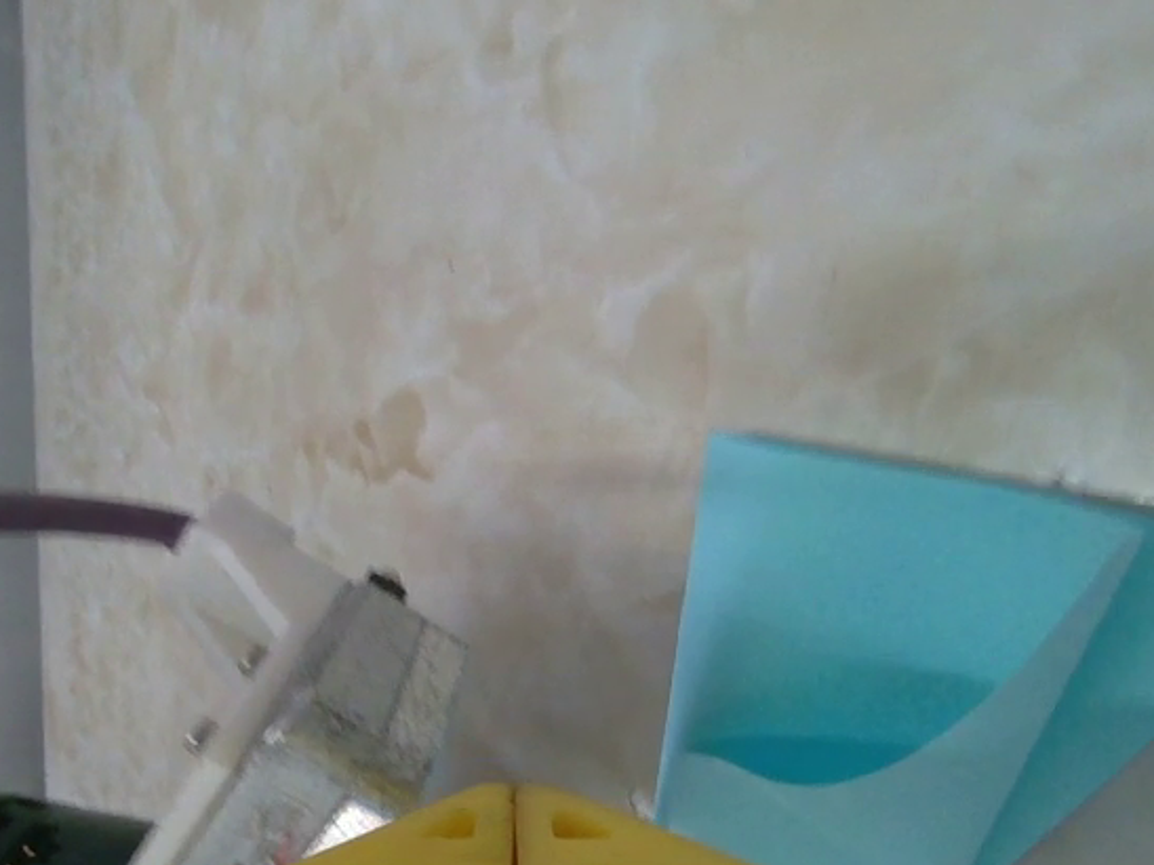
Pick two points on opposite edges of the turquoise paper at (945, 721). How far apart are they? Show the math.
Real size ≈ 7.7 cm
Edges: (675, 672), (1131, 756)
Size in pixels = √((1131 − 675)² + (756 − 672)²) = 464 px
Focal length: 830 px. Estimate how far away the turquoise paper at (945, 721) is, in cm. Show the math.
Depth = focal length × real size ÷ size in pixels = 830 × 7.7 ÷ 464 = 13.8 cm
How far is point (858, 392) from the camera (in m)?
0.139
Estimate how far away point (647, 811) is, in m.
0.179
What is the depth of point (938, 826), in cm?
13.2
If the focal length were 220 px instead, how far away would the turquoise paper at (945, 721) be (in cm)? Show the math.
Depth = focal length × real size ÷ size in pixels = 220 × 7.7 ÷ 464 = 3.7 cm
